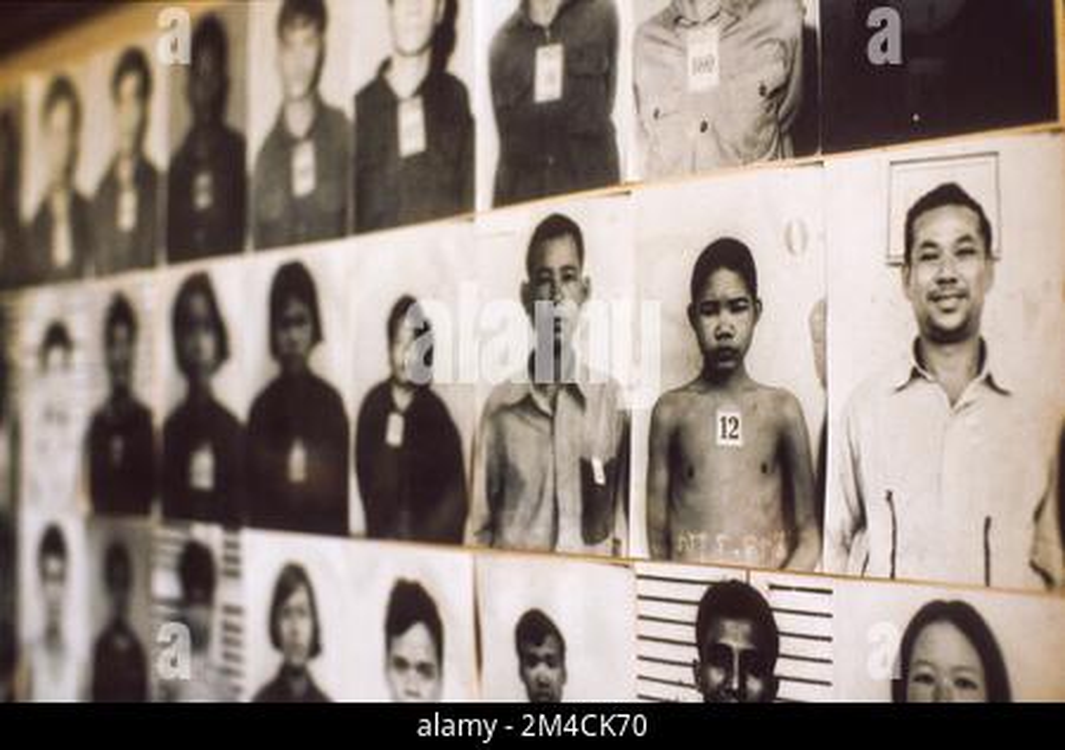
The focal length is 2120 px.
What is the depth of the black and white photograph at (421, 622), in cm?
107.7
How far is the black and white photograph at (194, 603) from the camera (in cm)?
119.2
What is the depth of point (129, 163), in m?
1.26
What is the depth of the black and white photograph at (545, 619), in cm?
101.7
